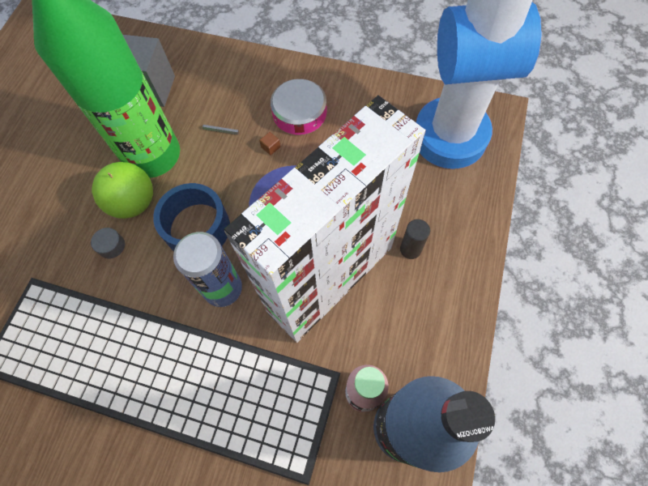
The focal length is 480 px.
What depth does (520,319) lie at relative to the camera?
1336 mm

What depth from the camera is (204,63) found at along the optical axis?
2.617 ft

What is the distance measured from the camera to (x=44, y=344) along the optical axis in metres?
0.61

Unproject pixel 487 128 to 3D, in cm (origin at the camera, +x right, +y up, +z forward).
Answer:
(23.7, 16.6, 69.5)

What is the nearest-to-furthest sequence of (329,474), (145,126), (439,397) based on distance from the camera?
(439,397) < (329,474) < (145,126)

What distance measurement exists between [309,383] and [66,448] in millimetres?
301

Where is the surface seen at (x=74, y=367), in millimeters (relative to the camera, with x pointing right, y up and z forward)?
(-309, -154, 595)

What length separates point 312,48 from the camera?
1728mm

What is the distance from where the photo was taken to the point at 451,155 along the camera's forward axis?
2.233 feet

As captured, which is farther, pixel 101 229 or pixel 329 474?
pixel 101 229

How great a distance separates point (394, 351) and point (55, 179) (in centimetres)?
55.5

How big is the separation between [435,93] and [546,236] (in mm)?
853

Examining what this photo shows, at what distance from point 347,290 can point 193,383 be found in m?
0.22

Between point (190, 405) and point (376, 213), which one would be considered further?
point (190, 405)

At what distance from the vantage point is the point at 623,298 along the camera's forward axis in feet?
4.44

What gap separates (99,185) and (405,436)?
0.50 metres

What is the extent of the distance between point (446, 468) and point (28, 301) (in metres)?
0.55

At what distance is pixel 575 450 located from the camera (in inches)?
47.48

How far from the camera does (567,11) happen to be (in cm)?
176.9

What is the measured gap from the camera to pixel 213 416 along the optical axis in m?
0.57

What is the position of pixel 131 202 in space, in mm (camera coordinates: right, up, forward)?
(-257, 55, 641)

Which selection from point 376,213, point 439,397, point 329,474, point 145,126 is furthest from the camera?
point 145,126
